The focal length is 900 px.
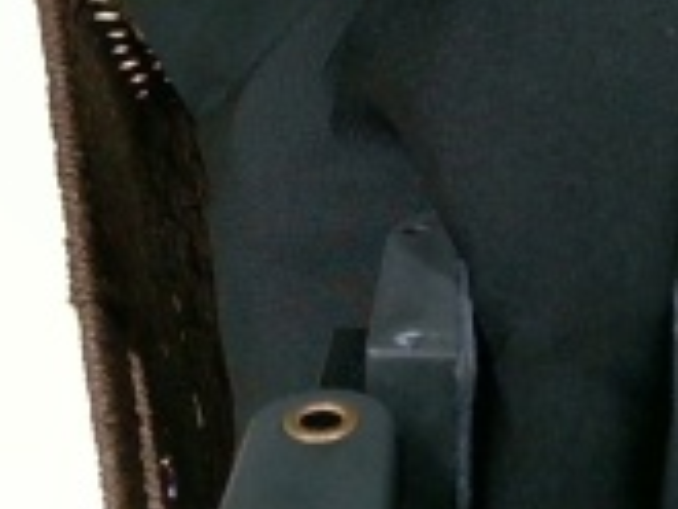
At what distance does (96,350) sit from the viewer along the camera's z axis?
10.87 inches

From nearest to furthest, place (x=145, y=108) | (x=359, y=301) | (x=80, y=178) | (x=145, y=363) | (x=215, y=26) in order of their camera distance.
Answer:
(x=359, y=301)
(x=215, y=26)
(x=80, y=178)
(x=145, y=363)
(x=145, y=108)

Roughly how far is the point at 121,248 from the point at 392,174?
22.0cm

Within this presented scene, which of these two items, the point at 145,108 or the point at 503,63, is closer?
the point at 503,63

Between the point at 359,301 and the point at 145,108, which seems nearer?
the point at 359,301

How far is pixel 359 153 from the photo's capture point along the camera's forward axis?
0.13m

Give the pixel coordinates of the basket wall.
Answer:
[121,231]

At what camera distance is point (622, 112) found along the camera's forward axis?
7.8 cm

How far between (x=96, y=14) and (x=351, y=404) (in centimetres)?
33.3

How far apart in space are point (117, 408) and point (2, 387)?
0.15m

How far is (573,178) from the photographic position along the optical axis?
0.259 ft

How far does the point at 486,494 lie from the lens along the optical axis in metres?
0.08

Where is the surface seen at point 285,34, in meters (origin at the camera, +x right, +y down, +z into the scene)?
(-0.009, -0.038, 0.154)

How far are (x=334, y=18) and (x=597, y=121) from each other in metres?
0.07

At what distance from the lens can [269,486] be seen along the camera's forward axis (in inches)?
2.48

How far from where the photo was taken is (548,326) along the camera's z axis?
0.08 meters

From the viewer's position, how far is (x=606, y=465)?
0.256 ft

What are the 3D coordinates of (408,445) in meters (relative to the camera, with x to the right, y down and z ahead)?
(0.006, 0.016, 0.075)
